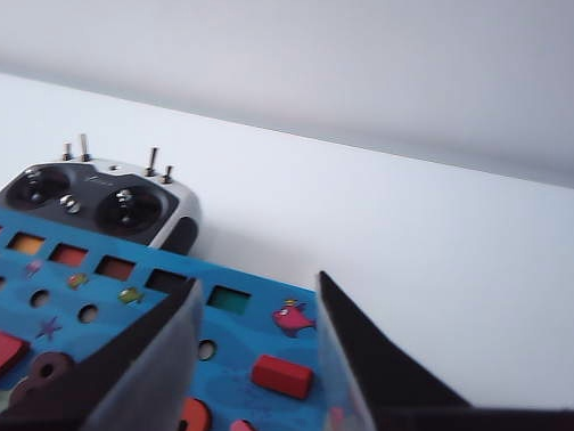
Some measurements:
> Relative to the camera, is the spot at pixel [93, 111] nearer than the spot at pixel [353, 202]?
No
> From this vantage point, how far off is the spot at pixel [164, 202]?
I'd say 0.416 m.
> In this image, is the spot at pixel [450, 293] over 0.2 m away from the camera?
Yes
